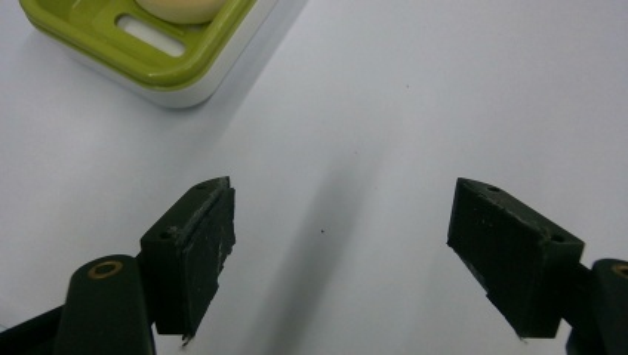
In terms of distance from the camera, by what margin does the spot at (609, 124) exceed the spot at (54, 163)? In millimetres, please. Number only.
32
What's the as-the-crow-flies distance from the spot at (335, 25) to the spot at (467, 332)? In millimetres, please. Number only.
184
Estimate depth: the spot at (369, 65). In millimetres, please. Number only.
188
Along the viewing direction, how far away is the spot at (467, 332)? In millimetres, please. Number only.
163
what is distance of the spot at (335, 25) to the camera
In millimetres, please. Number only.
191
